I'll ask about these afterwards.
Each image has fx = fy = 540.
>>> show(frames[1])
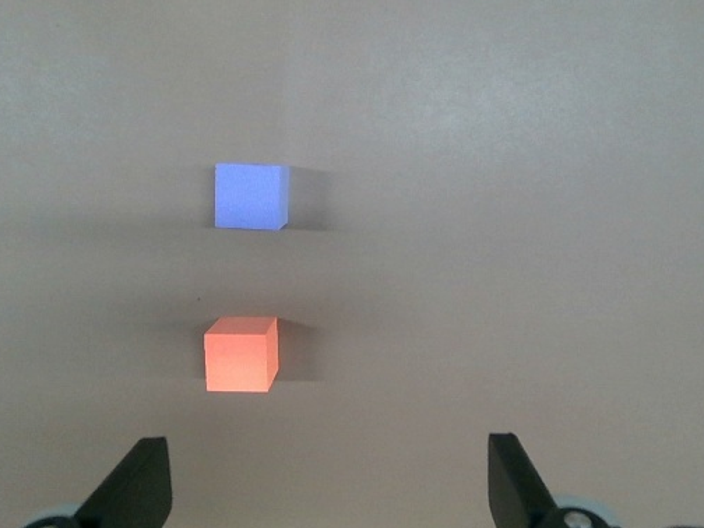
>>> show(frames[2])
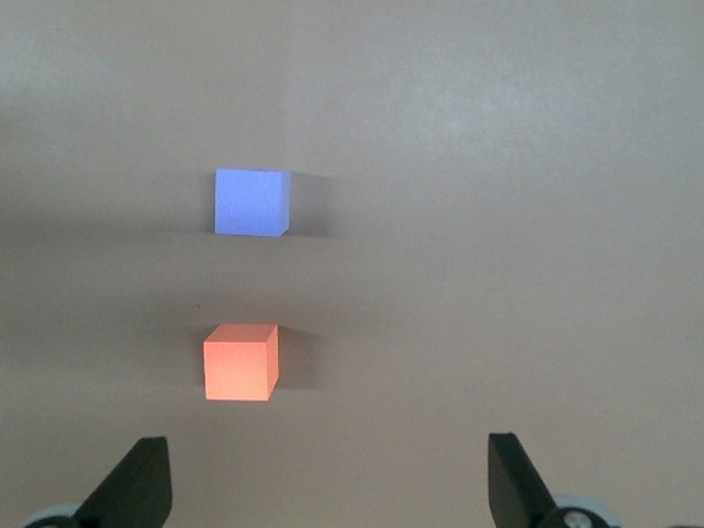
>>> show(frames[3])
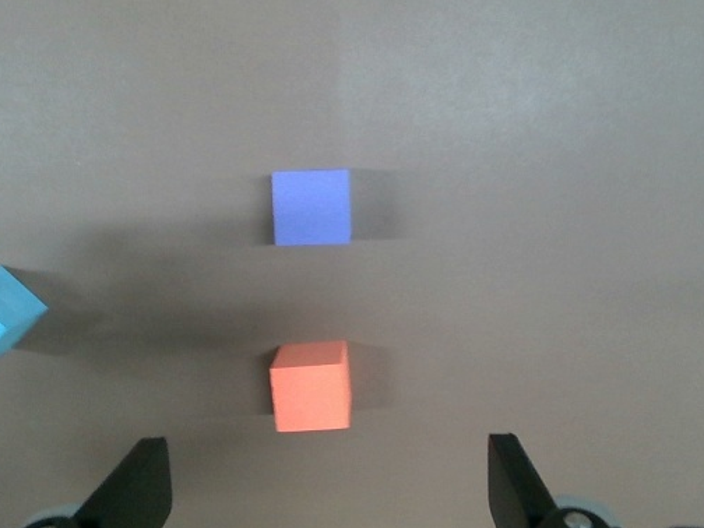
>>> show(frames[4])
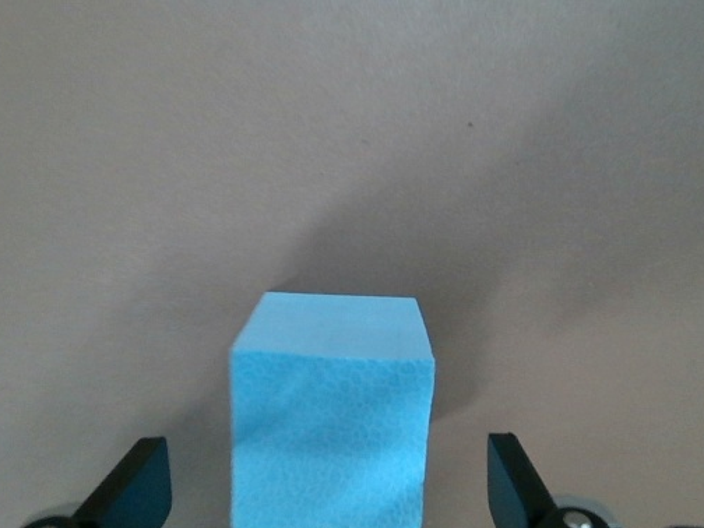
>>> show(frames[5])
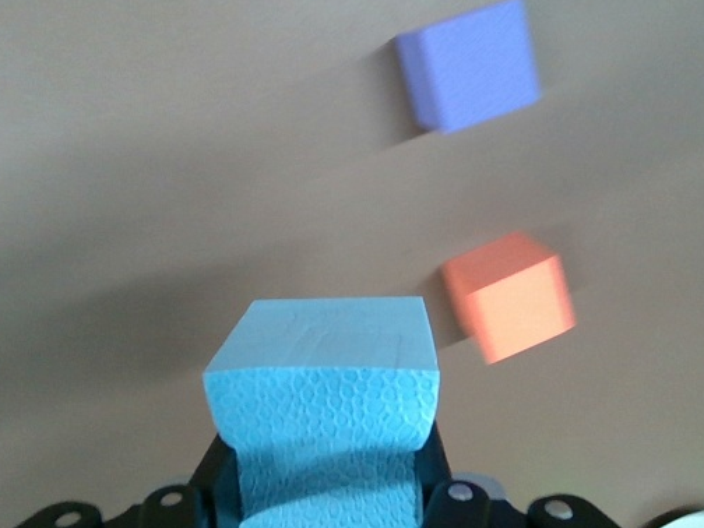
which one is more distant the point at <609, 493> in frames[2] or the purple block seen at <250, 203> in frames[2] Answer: The point at <609, 493> in frames[2].
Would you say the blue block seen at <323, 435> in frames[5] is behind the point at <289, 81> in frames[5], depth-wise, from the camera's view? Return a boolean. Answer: False
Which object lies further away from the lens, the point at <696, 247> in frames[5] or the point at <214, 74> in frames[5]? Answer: The point at <696, 247> in frames[5].
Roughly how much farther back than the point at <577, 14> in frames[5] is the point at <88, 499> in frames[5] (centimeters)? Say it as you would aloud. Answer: Eight centimetres.
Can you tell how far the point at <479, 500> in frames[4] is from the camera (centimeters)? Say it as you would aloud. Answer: Twenty-two centimetres.
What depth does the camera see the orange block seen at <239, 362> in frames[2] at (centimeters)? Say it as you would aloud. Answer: Fifty-three centimetres.
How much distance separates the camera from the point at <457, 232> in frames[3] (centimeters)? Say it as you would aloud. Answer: Forty-nine centimetres.
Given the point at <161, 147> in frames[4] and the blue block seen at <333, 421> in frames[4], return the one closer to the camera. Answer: The blue block seen at <333, 421> in frames[4].
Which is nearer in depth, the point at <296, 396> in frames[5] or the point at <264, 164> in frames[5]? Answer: The point at <296, 396> in frames[5].
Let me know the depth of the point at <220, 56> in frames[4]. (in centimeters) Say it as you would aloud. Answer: Eighteen centimetres.
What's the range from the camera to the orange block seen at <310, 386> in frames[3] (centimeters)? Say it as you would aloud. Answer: Forty-seven centimetres.
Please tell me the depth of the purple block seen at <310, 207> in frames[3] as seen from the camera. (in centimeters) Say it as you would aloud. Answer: Forty-three centimetres.
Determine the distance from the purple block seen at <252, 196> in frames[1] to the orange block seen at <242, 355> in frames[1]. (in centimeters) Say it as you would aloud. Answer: Sixteen centimetres.
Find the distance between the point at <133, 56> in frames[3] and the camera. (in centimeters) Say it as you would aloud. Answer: Forty-six centimetres.
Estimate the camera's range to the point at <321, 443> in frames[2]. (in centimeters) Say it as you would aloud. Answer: Sixty-one centimetres.
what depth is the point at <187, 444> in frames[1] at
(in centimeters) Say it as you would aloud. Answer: Sixty-three centimetres.
